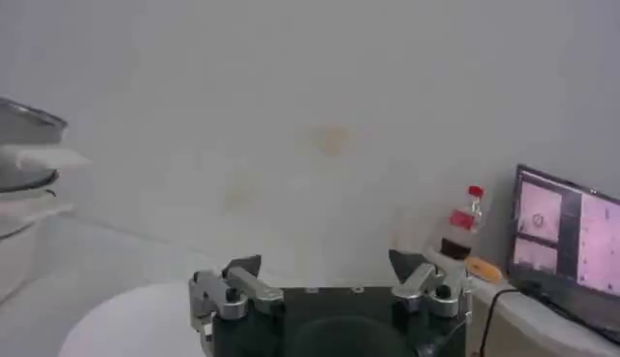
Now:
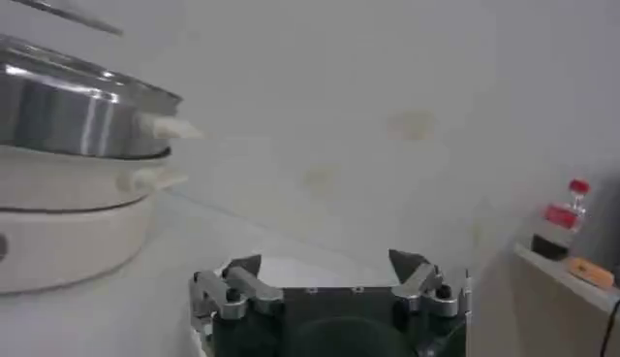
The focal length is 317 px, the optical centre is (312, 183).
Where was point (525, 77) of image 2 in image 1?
[423, 94]
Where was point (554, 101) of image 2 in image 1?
[449, 115]
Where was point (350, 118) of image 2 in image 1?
[265, 136]
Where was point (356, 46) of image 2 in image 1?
[266, 67]
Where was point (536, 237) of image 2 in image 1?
[443, 239]
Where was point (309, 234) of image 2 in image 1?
[232, 252]
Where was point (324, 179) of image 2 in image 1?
[243, 197]
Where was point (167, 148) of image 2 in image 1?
[51, 175]
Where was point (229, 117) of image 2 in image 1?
[142, 139]
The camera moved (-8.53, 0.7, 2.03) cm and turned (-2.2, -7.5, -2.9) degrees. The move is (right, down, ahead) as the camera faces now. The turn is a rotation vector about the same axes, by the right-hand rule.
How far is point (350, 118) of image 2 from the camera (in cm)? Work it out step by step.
Same point in image 1: (265, 136)
Lens distortion: small
Without the rotation = (265, 136) rotated by (2.2, 7.5, 2.9) degrees = (309, 123)
Shift in x = 309 - 350 = -41 px
Pixels from centre = 309 - 312 = -3 px
Depth = (focal length * move right - pixels from centre * move ahead) / shift = (317 * (-8.53) - (-3) * 2.03) / (-41) = (-2704.01 - (-6.09)) / (-41) = -2697.92 / (-41) = 65.8 cm
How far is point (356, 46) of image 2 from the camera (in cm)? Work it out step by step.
Same point in image 1: (266, 67)
Lens distortion: small
Without the rotation = (266, 67) rotated by (2.2, 7.5, 2.9) degrees = (314, 53)
Shift in x = 314 - 356 = -42 px
Pixels from centre = 314 - 312 = 2 px
Depth = (focal length * move right - pixels from centre * move ahead) / shift = (317 * (-8.53) - 2 * 2.03) / (-42) = (-2704.01 - 4.06) / (-42) = -2708.07 / (-42) = 64.5 cm
